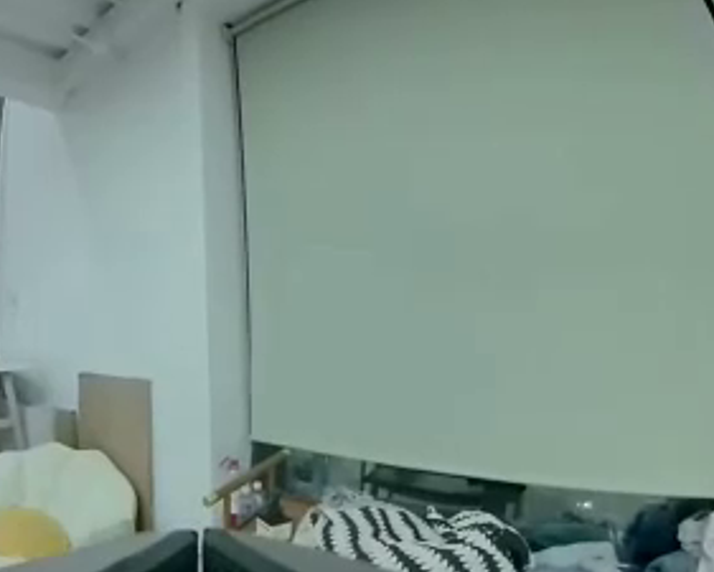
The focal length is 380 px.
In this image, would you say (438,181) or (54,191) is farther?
(54,191)

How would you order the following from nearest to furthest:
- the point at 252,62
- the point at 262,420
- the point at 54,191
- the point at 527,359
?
the point at 527,359 < the point at 262,420 < the point at 252,62 < the point at 54,191

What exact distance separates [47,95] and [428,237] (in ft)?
7.359

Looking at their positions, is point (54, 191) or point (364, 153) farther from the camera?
point (54, 191)

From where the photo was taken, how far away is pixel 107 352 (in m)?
1.536

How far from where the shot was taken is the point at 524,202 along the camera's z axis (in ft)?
3.867

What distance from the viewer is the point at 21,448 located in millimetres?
1428

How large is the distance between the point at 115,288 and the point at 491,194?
155.0cm

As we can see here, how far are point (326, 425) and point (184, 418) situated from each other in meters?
0.552

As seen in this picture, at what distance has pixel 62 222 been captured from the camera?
70.33 inches

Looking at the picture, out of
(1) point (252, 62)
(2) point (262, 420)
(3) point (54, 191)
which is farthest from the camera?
(3) point (54, 191)

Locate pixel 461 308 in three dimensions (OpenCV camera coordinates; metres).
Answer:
(0.312, 0.064, 1.219)

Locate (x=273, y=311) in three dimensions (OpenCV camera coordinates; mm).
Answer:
(-312, 94, 1459)

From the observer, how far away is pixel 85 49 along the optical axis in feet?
5.497

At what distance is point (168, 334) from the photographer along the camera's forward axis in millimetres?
1380

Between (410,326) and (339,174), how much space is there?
578mm

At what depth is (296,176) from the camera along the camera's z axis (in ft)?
4.810

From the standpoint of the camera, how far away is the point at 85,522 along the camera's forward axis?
1.143 metres

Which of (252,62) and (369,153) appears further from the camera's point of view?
(252,62)

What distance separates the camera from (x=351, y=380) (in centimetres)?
131.9

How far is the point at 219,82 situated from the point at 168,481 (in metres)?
1.724

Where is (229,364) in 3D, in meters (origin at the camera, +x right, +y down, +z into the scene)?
(-0.468, 0.296, 1.387)

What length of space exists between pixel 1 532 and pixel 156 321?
3.758ft
